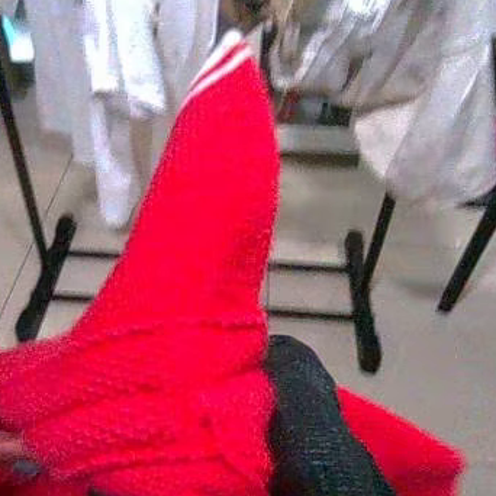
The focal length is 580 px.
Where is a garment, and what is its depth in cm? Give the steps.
Position in the image: (389, 39)
Opposite edges: (276, 84), (492, 84)
Apparent size = 492 - 276 = 216 px
Real size ~ 27.0 cm
Distance = focal length * real size / apparent size = 580 * 27.0 / 216 = 72.5 cm
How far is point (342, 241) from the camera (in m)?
1.280
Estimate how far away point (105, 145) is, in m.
0.864
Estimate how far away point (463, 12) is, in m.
0.679
